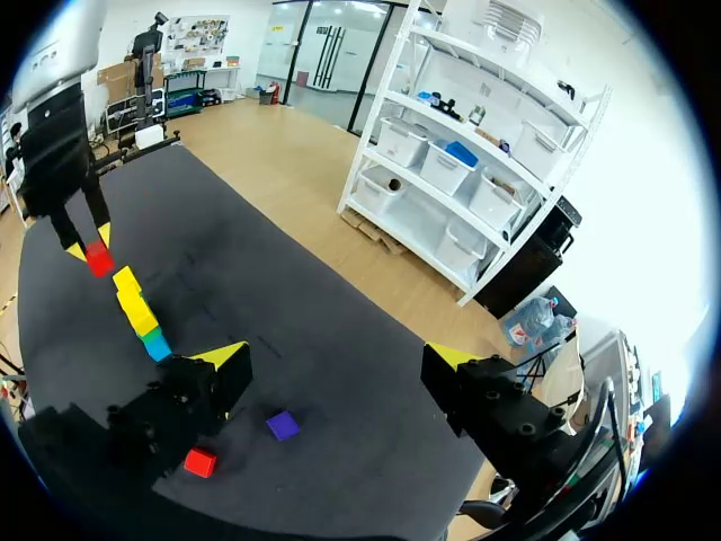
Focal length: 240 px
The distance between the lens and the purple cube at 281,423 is 22 cm.
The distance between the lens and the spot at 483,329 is 139 cm.
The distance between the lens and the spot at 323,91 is 291 cm.
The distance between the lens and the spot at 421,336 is 125 cm.
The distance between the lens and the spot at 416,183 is 129 cm.
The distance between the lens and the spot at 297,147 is 231 cm.
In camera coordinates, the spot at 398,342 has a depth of 38 cm.
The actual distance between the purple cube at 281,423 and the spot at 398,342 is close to 23 cm.
